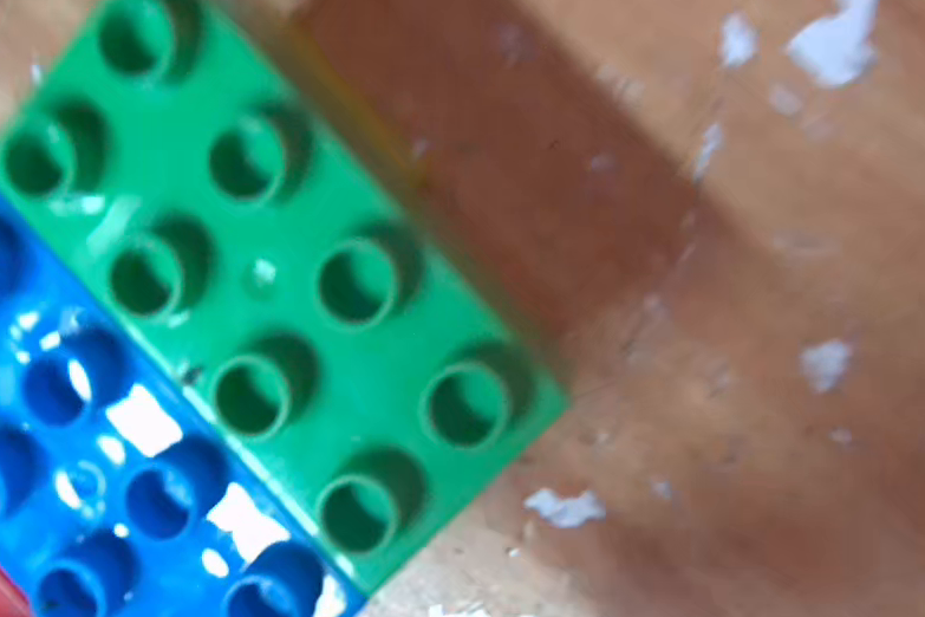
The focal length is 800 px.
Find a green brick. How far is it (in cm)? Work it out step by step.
Position in the image: (175, 164)
Edges: (75, 44), (479, 490)
Size in pixels = sqrt((479 - 75)^2 + (490 - 44)^2) = 602 px
True size: about 6.3 cm
Depth = focal length * true size / size in pixels = 800 * 6.3 / 602 = 8.4 cm
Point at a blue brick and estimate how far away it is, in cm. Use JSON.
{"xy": [65, 455], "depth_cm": 9.7}
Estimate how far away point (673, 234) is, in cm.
12.1
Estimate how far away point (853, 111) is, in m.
0.116
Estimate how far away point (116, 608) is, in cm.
9.7
